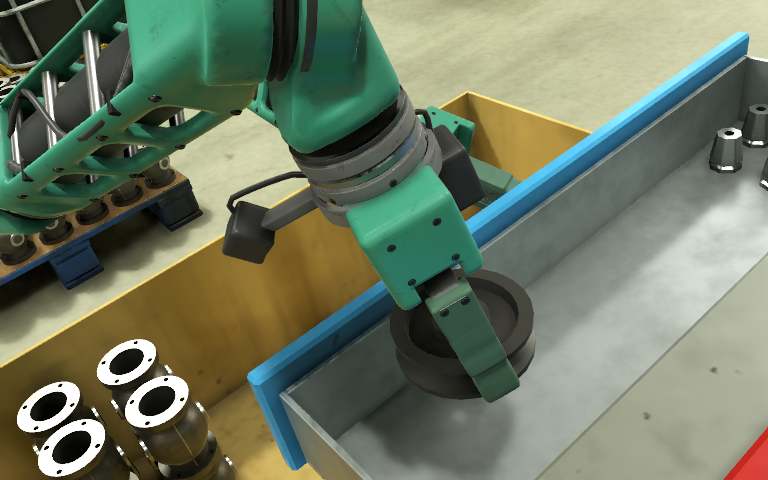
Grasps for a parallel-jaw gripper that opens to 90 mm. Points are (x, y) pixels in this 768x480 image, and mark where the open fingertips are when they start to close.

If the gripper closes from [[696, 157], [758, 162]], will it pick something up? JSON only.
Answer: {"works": false, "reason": "blocked"}

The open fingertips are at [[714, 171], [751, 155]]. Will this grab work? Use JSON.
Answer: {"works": true}

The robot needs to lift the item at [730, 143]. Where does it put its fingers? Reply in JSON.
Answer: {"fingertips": [[709, 176], [747, 144]]}

